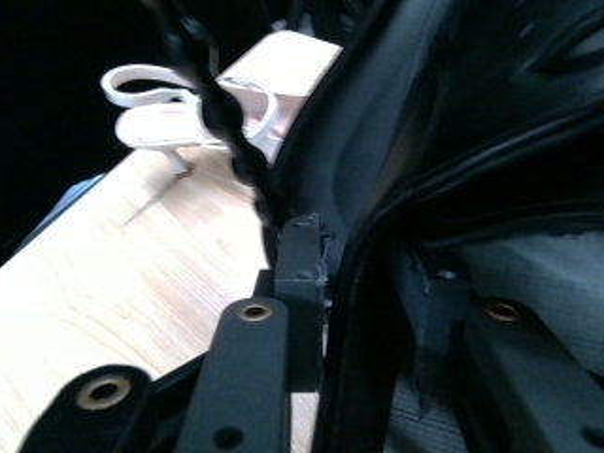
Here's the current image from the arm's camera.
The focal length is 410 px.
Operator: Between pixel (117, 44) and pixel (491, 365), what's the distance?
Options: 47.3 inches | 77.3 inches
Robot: 47.3 inches
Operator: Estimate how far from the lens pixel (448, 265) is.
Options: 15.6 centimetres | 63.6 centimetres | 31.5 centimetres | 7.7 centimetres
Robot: 7.7 centimetres
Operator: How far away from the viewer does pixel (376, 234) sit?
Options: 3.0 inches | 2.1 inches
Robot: 3.0 inches
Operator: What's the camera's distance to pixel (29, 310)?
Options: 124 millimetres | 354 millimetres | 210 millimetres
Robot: 354 millimetres
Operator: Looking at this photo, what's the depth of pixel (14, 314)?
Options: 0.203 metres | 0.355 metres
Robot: 0.355 metres
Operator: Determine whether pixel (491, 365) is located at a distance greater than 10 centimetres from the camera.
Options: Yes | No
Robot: No
